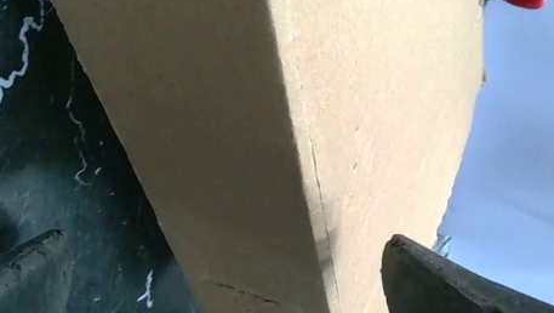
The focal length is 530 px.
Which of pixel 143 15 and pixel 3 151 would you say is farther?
pixel 3 151

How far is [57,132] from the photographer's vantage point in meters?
0.152

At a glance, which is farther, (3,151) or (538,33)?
(538,33)

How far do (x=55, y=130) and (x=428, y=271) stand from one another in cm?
10.9

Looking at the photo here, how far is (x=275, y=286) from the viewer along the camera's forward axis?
0.153 meters

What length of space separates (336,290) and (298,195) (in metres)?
0.041

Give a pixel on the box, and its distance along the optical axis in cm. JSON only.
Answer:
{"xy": [274, 68], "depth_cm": 10.3}

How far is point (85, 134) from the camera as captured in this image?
0.530 feet

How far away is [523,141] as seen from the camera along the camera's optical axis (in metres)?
0.713

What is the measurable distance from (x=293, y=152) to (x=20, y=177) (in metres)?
0.082

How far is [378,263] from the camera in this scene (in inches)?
7.56

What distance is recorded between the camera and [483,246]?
770 mm

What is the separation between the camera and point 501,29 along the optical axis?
0.699 meters

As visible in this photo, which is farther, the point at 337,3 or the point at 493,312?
the point at 337,3

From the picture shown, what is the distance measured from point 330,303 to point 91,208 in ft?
0.273

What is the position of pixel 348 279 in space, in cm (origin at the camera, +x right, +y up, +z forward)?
(2.1, -3.8, 16.0)

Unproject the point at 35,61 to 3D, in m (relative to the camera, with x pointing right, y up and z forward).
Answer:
(-0.067, 0.026, 0.141)

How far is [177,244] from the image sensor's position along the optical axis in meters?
0.163
